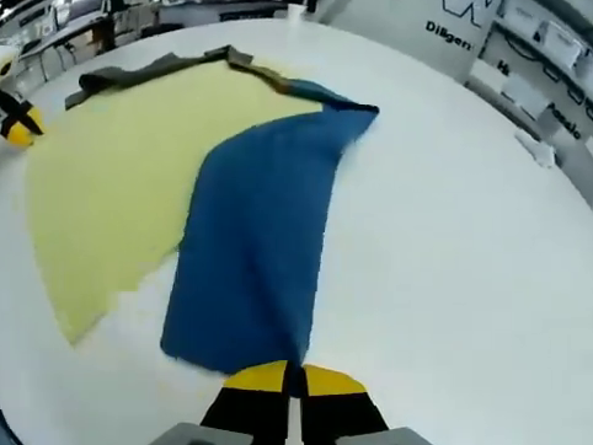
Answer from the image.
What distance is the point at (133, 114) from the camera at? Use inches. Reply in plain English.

In this image, the depth of the point at (133, 114) is roughly 10.0 in.

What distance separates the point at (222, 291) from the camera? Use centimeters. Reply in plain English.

The estimated depth of the point at (222, 291) from the camera is 13.8 cm.

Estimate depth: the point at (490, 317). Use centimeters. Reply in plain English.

The z-distance from the camera to the point at (490, 317) is 15.9 cm.

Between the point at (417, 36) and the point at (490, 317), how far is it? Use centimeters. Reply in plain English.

distance from the point at (490, 317) to the point at (417, 36) is roughly 265.7 cm

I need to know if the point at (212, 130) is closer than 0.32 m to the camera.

Yes

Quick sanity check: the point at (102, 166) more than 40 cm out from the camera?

No

